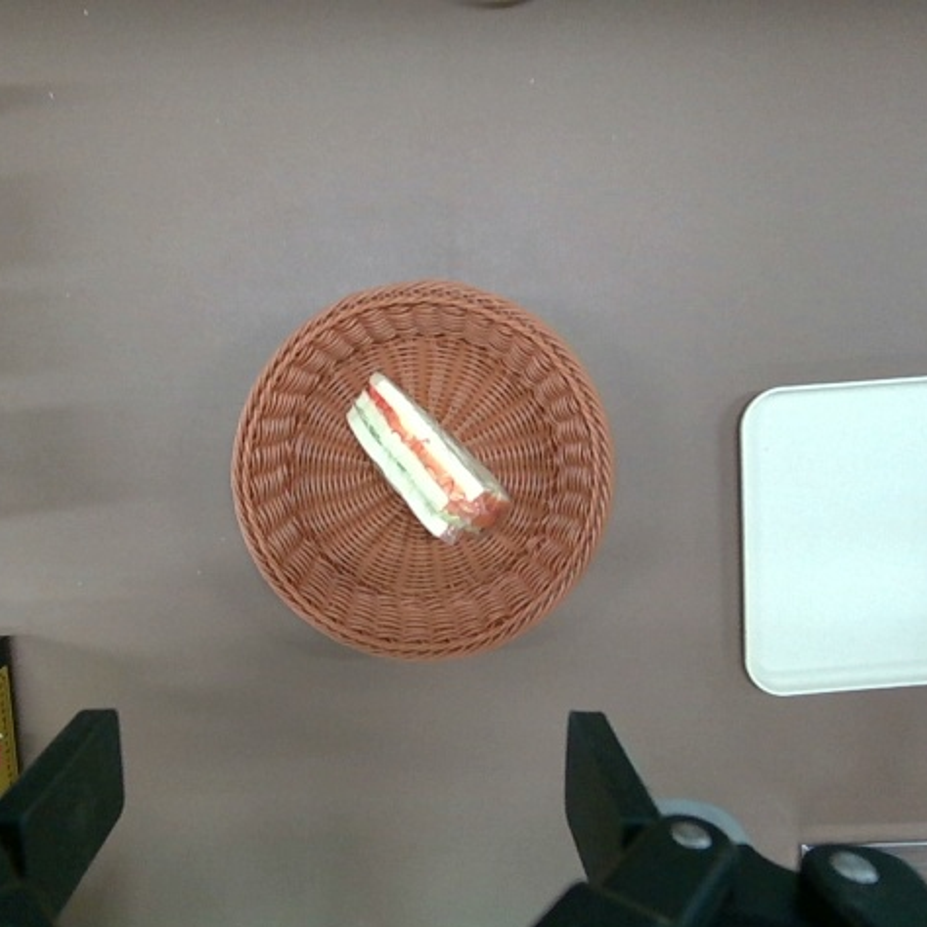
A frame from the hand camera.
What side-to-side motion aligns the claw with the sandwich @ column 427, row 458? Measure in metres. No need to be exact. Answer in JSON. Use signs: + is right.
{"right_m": 0.03}
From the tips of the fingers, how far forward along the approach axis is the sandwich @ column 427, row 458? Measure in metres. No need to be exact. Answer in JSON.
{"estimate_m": 0.39}
